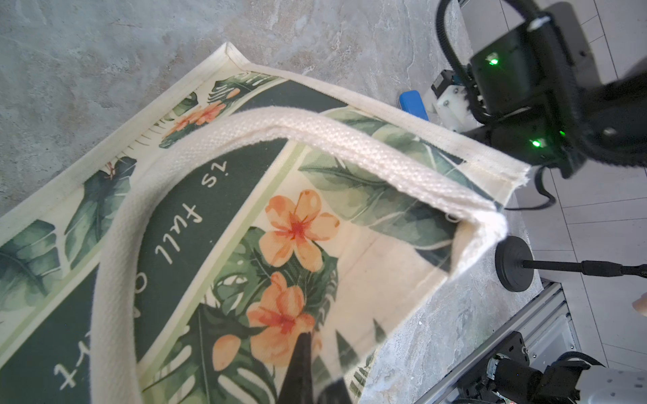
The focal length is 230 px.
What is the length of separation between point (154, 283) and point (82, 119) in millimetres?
239

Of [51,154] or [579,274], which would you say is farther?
[579,274]

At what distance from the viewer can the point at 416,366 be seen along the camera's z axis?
0.375m

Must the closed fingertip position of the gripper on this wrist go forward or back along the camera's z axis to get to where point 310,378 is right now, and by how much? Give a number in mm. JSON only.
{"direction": "back", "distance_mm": 28}

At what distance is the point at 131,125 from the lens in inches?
10.13

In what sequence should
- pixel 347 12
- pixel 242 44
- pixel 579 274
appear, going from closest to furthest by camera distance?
pixel 242 44 → pixel 347 12 → pixel 579 274

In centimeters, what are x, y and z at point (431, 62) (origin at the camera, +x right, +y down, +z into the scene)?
(24.4, -29.2, 47.6)

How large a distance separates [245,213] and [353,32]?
42.1 cm

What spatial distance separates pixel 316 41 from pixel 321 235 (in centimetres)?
37.3

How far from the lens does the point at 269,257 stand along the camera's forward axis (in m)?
0.125

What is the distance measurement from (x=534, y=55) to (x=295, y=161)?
0.633 feet

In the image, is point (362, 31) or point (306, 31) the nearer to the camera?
point (306, 31)

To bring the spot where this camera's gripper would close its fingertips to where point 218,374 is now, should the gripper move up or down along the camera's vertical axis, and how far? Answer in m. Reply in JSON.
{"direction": "down", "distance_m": 0.021}

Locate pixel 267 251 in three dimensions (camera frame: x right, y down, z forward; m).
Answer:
(-0.027, 0.022, 0.126)

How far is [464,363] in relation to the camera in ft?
1.356

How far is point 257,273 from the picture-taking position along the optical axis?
0.121 metres

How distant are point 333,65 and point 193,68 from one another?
0.217 m

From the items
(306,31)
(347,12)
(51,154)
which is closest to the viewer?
(51,154)

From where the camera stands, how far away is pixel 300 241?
126mm

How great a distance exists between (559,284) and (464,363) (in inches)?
14.49

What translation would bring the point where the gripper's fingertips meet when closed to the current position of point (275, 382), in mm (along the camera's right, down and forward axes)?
(-17, 18, 0)

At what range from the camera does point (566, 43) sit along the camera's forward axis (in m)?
0.160

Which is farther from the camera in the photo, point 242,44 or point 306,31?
point 306,31

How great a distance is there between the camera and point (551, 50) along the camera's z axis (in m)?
0.161

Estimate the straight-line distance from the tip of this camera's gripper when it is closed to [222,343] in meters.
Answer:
0.048

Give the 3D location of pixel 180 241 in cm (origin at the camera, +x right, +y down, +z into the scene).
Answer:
(-8.4, 1.9, 14.2)

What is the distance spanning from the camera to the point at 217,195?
0.480 ft
